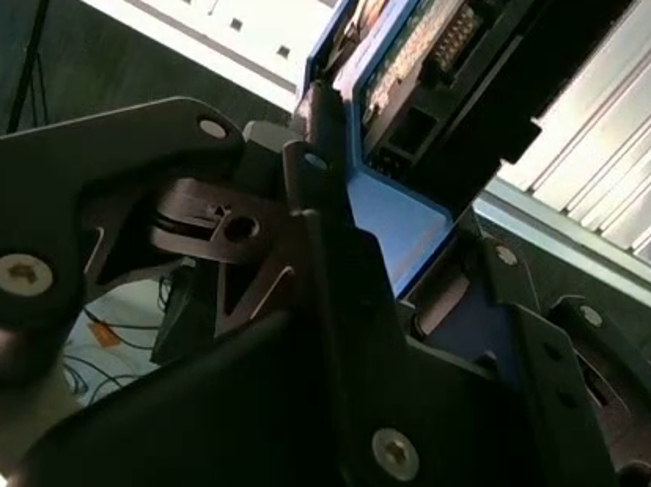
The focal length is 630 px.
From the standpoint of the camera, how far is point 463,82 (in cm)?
12.2

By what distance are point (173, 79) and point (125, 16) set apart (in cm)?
88.1

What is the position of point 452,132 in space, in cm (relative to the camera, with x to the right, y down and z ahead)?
(2.6, -2.3, 12.8)

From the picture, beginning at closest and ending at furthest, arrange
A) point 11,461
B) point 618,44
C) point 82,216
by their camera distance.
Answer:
point 11,461
point 82,216
point 618,44

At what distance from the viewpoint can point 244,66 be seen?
465 millimetres

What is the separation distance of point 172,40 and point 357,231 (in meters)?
0.399

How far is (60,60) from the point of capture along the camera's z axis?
1.268 metres

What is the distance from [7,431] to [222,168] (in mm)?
56

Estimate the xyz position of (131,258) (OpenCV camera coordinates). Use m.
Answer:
(-0.032, 0.002, 0.105)

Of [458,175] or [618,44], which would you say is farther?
[618,44]

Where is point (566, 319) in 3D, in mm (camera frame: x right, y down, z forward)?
(48, 15, 124)

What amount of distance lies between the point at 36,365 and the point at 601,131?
0.501 metres

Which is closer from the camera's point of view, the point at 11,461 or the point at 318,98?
the point at 11,461

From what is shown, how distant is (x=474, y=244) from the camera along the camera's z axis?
0.133 metres

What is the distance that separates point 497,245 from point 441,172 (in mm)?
20

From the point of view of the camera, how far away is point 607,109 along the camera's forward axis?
0.479 m

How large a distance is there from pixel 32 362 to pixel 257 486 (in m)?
0.028

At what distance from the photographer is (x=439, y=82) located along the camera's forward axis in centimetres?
12.3

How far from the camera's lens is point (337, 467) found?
0.234 feet

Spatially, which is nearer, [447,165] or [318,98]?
[447,165]

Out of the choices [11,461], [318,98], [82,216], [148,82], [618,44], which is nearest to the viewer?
[11,461]

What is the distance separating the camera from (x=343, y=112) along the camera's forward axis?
153 millimetres

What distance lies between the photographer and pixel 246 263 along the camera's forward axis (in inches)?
4.48
